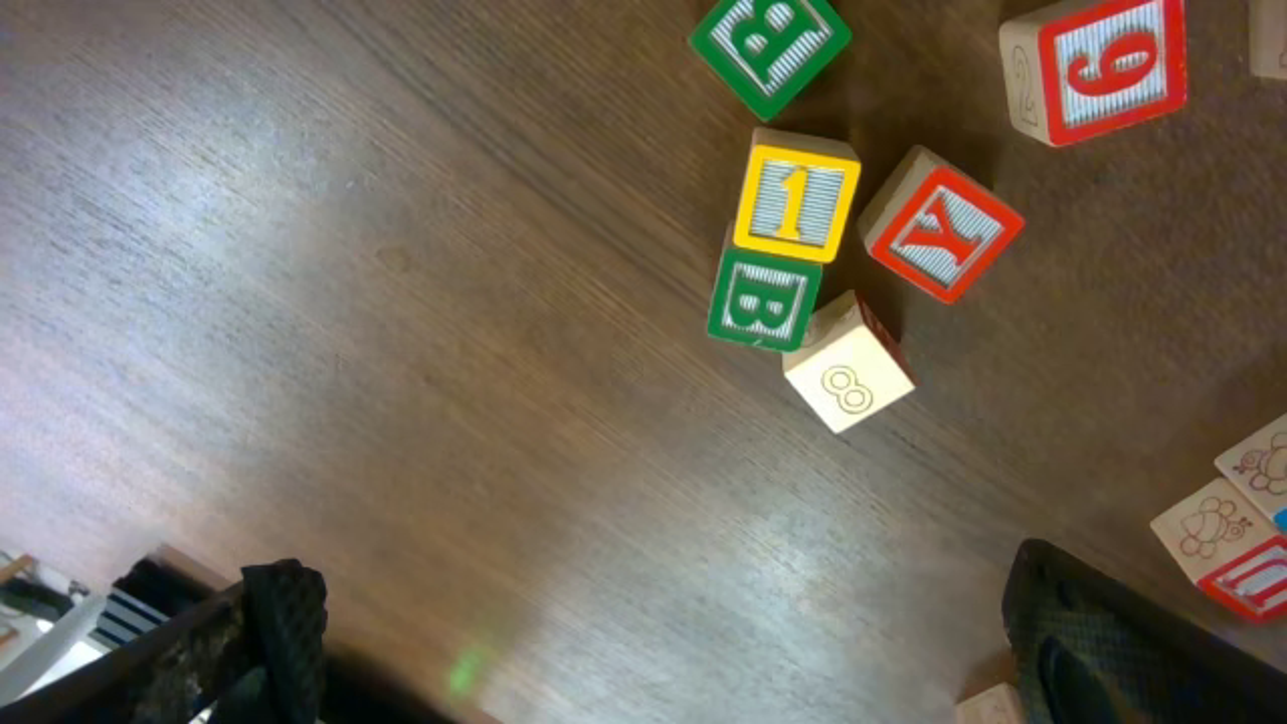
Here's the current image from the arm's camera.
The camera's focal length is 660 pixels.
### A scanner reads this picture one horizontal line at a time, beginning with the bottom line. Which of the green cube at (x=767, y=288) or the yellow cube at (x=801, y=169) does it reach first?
the green cube

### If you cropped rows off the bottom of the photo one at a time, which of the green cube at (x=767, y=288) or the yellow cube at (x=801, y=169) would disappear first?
the green cube

